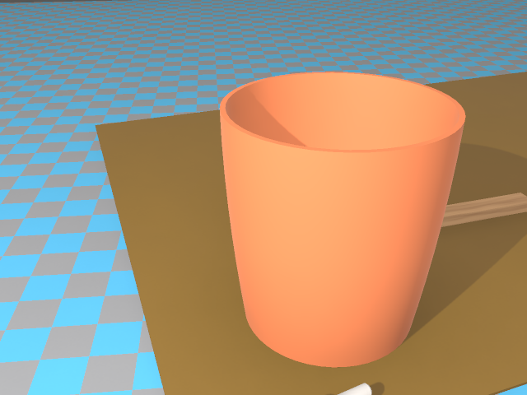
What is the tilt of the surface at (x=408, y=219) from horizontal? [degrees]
87
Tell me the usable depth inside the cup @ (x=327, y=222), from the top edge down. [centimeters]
7.1
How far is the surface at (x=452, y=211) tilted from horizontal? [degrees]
1
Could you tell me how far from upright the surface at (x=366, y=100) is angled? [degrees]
1
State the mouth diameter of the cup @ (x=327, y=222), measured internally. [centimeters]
6.6
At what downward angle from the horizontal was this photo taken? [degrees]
28
